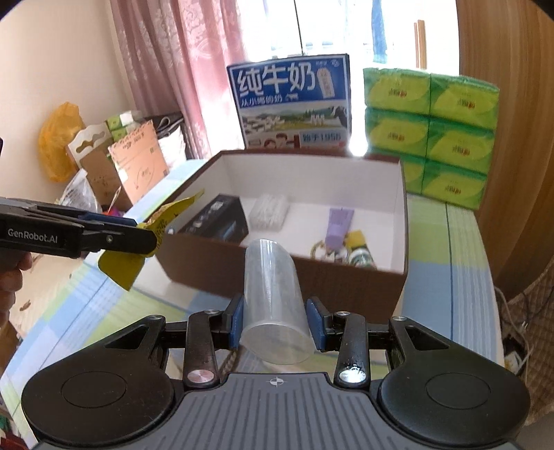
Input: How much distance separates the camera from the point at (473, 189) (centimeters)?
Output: ~38 cm
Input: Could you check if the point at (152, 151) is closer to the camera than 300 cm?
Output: yes
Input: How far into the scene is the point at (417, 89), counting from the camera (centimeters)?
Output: ~35 cm
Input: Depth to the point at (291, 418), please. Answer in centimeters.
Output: ~4 cm
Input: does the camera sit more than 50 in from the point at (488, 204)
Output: no
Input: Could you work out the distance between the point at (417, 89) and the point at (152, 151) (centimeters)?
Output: ~135 cm
